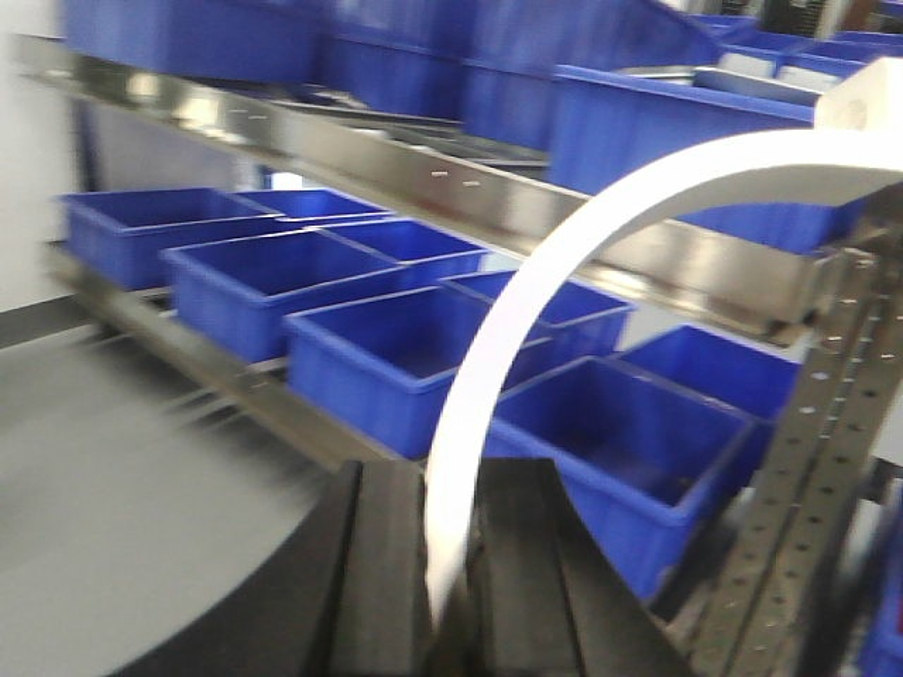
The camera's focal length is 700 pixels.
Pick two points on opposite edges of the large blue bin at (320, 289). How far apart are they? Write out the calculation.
True size ≈ 54.2 cm
Opposite edges: (176, 311), (400, 277)
Size in the image = √((400 − 176)² + (311 − 277)²) = 227 px
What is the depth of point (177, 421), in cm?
183.9
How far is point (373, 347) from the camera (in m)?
1.57
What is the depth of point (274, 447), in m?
1.78
